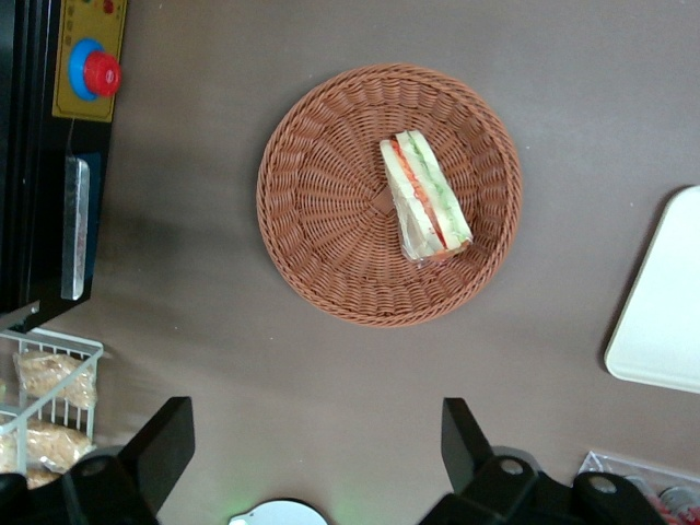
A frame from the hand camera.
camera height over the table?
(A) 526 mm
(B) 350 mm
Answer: A
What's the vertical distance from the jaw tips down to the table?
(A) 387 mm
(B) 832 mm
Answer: A
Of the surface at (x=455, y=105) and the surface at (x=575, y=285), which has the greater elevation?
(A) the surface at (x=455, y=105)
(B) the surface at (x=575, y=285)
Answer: A
